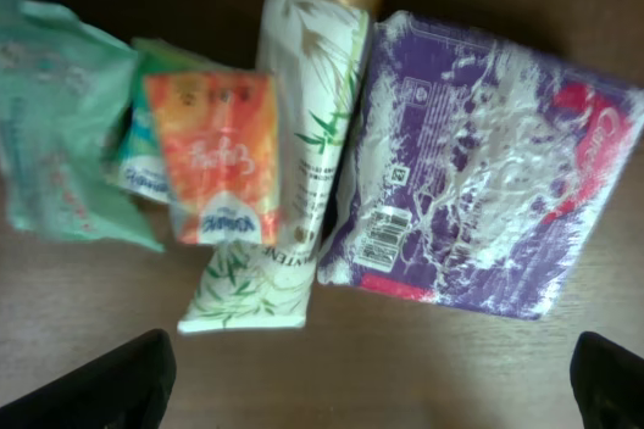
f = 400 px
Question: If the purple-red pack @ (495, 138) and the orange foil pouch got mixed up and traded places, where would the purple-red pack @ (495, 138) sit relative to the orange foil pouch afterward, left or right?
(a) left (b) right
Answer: a

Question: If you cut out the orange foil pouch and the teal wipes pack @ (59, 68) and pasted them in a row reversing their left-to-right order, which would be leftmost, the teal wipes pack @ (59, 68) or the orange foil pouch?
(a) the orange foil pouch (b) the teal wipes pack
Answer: a

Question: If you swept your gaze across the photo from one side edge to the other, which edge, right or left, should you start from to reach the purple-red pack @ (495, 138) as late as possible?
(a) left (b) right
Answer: a

